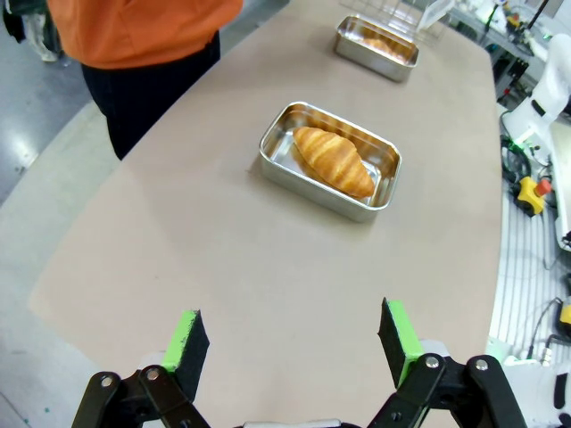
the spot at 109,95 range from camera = 480 millimetres
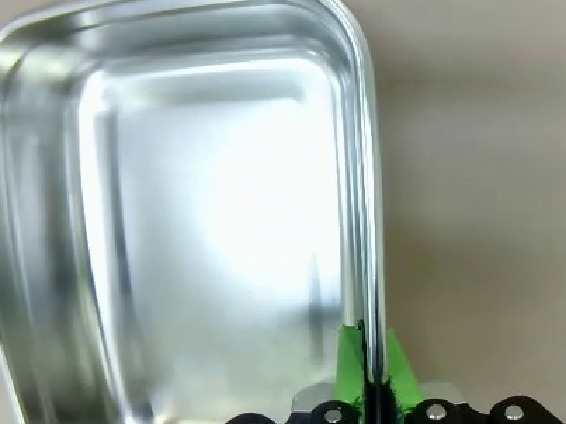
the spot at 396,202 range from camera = 166 millimetres
